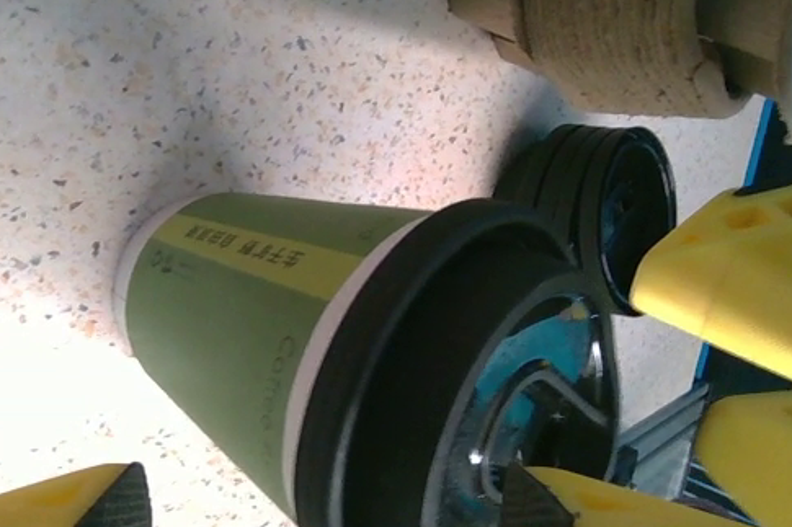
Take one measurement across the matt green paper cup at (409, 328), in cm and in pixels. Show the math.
Real size ≈ 7.9 cm
Edges: (245, 472), (536, 219)
Size in the image = √((536 - 245)² + (472 - 219)²) = 386 px
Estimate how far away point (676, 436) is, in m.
0.66
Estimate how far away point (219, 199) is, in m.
0.19
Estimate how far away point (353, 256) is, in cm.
12.5
